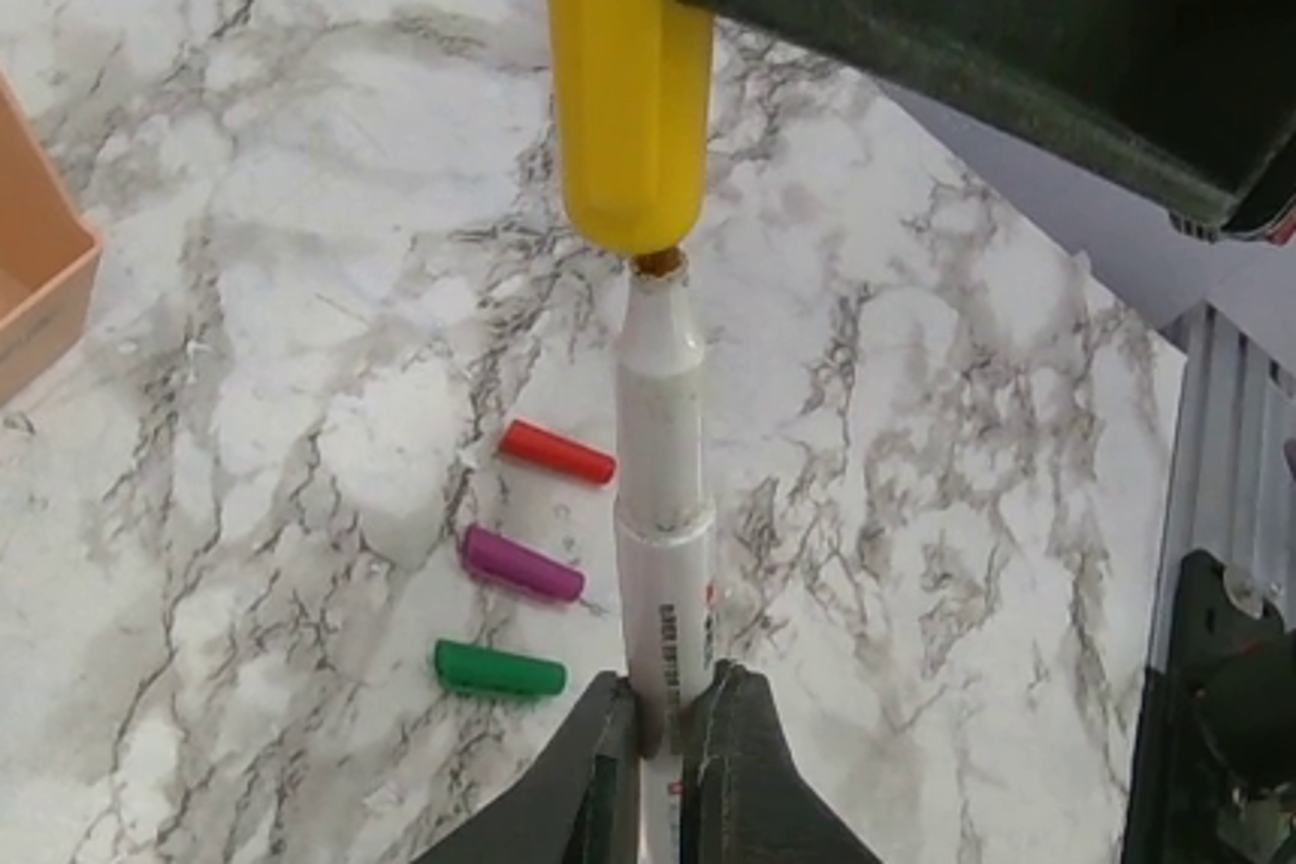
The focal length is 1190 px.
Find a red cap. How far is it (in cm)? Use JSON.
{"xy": [527, 445], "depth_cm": 40.7}
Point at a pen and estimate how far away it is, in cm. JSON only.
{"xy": [663, 515], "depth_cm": 11.0}
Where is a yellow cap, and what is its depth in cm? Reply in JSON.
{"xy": [629, 46], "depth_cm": 7.5}
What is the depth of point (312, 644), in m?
0.34
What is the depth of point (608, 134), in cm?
8.0
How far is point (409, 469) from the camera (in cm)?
38.7
